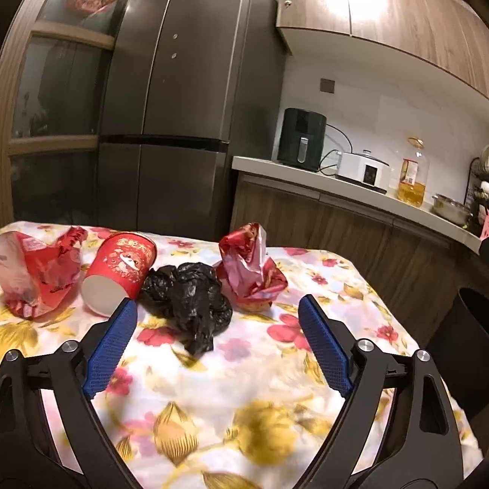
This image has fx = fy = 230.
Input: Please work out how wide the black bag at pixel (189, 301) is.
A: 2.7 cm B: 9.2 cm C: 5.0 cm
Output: B
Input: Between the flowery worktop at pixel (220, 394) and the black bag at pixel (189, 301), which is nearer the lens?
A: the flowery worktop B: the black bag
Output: A
